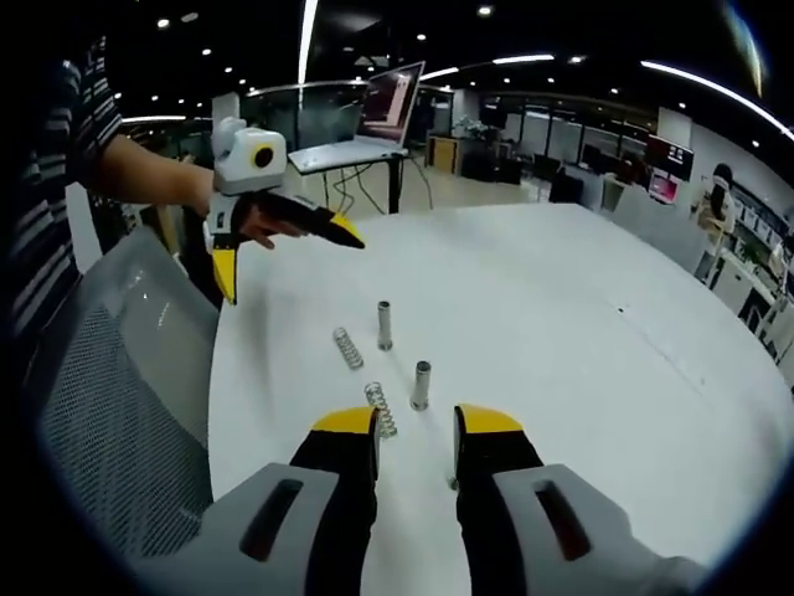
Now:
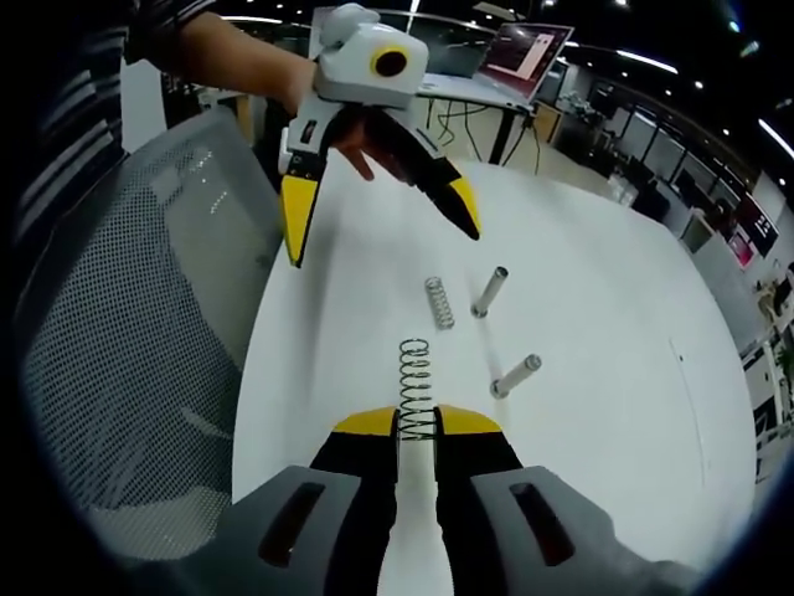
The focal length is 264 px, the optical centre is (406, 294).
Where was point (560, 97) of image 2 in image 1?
[453, 126]
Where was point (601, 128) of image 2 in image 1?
[498, 140]
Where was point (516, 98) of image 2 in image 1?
[391, 147]
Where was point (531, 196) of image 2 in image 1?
[426, 231]
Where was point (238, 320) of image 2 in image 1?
[198, 406]
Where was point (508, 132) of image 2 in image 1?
[399, 179]
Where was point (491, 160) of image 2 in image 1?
[391, 210]
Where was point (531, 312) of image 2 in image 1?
[437, 330]
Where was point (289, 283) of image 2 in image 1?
[229, 367]
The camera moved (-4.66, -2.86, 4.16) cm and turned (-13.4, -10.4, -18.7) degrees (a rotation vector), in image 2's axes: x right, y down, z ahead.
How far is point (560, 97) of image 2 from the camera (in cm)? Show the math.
Same point in image 1: (453, 126)
Lens distortion: too large to triangulate
Depth ≈ 322.8 cm
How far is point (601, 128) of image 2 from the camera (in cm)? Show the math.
Same point in image 1: (498, 140)
Lens distortion: too large to triangulate
Depth ≈ 302.6 cm
